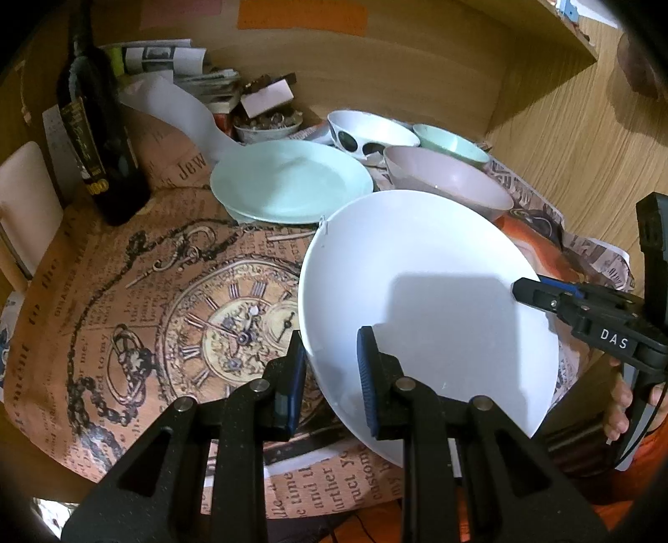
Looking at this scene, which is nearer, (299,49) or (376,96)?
(299,49)

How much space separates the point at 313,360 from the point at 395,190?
0.134 metres

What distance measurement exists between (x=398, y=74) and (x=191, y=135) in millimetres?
354

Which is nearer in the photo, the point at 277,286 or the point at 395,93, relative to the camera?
the point at 277,286

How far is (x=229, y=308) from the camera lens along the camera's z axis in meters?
0.163

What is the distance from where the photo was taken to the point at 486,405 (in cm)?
6.1

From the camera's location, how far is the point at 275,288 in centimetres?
17.9

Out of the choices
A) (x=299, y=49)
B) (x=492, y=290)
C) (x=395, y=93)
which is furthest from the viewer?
(x=395, y=93)

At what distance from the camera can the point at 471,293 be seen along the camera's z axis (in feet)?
0.556

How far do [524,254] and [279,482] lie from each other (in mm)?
315

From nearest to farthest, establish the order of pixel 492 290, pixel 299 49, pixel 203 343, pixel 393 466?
pixel 393 466 < pixel 203 343 < pixel 492 290 < pixel 299 49

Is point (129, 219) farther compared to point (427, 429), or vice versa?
point (129, 219)

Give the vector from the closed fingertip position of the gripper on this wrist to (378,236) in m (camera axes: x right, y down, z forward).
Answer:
(0.030, -0.057, 0.040)

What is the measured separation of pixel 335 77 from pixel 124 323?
443 mm

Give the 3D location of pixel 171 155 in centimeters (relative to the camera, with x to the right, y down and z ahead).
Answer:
(-18.6, -13.0, 22.8)

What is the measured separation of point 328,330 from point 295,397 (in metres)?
0.050

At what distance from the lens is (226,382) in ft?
0.424

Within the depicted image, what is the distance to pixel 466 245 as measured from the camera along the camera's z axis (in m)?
0.185

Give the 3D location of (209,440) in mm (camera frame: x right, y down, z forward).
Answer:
(-41, 56, 63)

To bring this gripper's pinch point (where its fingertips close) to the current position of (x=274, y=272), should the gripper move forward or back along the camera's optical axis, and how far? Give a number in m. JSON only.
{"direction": "forward", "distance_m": 0.058}

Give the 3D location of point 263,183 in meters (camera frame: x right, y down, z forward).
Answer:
(-0.079, -0.096, 0.270)

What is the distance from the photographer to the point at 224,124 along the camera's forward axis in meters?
0.279

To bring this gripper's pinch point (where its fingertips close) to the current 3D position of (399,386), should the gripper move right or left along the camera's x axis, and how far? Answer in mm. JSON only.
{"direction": "right", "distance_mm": 21}

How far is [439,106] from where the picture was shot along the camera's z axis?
39.9 cm

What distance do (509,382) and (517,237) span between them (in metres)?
0.214

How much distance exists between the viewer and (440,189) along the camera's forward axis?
195 mm

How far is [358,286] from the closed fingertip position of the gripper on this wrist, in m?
0.035
